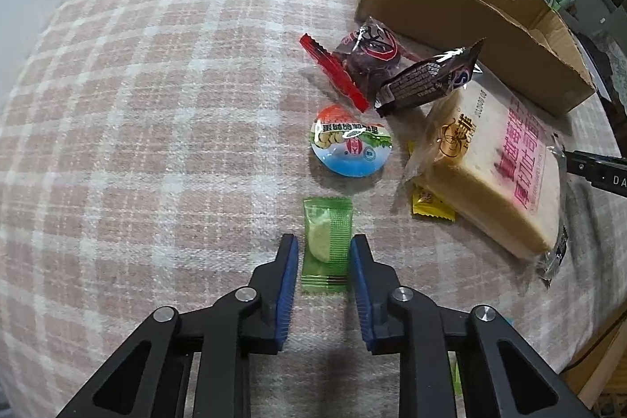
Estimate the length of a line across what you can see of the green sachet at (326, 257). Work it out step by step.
Real size ~ 4.6 cm
Edges: (325, 292), (328, 197)
Size in pixels = sqrt((328 - 325)**2 + (292 - 197)**2) = 95 px
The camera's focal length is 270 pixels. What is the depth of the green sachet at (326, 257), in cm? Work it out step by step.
Depth = focal length * real size / size in pixels = 270 * 4.6 / 95 = 13.1 cm
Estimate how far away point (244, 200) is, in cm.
12.7
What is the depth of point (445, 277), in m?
0.132
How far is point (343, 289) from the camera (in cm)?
12.1
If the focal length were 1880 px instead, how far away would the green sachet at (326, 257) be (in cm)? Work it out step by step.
Depth = focal length * real size / size in pixels = 1880 * 4.6 / 95 = 91.0 cm
